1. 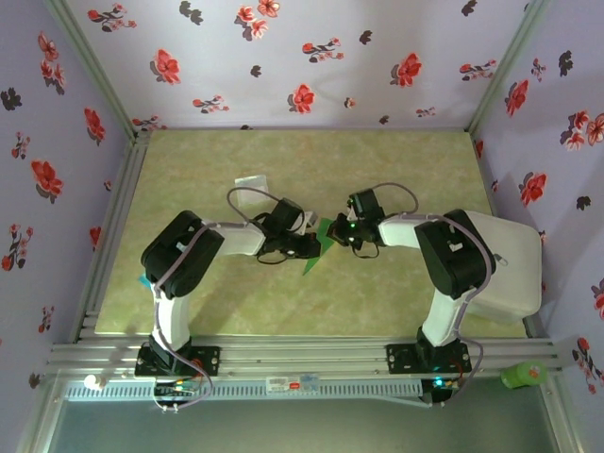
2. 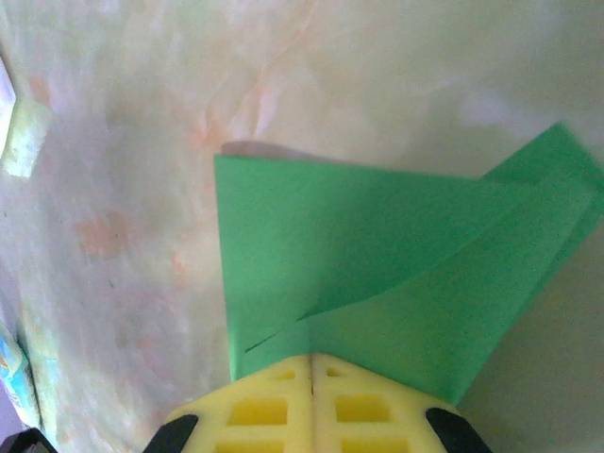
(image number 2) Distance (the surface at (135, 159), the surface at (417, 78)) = 10.5 centimetres.
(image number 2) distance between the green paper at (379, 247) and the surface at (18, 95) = 22.7 centimetres.
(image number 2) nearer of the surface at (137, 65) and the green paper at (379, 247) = The green paper at (379, 247).
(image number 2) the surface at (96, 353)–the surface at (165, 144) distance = 16.1 centimetres.
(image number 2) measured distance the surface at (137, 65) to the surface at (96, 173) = 6.0 centimetres.
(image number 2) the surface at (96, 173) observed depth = 15.6 centimetres.
